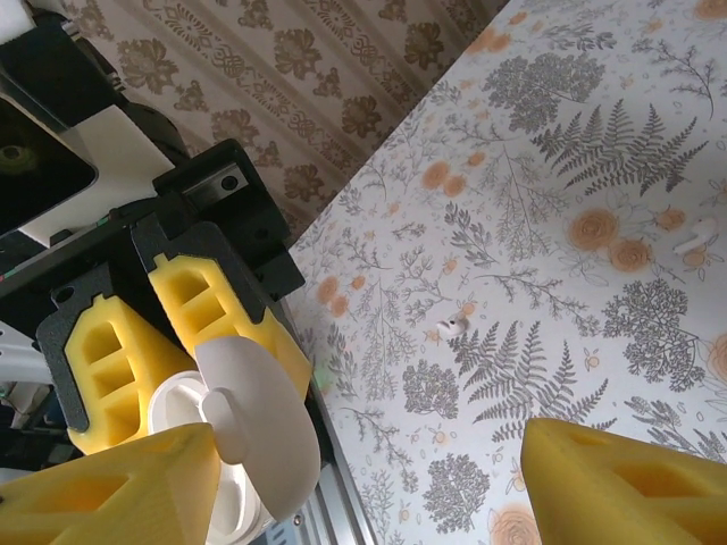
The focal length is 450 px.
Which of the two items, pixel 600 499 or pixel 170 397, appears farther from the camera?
pixel 170 397

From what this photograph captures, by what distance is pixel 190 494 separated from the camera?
0.080 metres

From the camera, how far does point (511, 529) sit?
12.63 inches

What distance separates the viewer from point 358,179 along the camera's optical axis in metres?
0.661

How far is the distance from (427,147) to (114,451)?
22.00 inches

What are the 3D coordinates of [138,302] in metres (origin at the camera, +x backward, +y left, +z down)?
(-0.142, 0.074, 0.010)

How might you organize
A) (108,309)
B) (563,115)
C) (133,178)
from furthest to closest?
(563,115) → (133,178) → (108,309)

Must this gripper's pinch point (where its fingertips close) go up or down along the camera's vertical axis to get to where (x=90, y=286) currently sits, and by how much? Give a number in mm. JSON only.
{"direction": "up", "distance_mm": 31}

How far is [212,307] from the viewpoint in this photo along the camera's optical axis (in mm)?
129

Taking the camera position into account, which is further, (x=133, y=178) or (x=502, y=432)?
(x=502, y=432)

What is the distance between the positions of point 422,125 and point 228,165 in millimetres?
501

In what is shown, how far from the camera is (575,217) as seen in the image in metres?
0.396

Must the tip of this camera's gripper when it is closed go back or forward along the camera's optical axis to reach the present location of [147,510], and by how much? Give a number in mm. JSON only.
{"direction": "back", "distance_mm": 28}

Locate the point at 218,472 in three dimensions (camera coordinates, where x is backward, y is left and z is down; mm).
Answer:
(-94, 32, 43)

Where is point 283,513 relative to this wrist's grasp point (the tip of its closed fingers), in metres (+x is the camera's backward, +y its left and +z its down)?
(-0.007, 0.020, 0.019)

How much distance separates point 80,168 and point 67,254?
35 millimetres

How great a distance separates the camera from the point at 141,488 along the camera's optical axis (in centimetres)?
6.5

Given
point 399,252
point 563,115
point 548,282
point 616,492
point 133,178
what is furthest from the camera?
point 399,252

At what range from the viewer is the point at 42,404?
3.715 ft

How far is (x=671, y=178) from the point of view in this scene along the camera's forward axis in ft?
1.163

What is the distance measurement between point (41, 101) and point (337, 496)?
0.423 m

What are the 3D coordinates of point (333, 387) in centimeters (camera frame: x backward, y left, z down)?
(-50.7, 3.8, 13.2)

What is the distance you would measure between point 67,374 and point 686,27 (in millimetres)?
537

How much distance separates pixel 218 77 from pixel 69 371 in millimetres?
575

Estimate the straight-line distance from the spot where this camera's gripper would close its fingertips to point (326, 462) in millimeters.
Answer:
408

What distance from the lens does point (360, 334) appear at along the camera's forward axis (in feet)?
1.690

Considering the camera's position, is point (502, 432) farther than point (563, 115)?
No
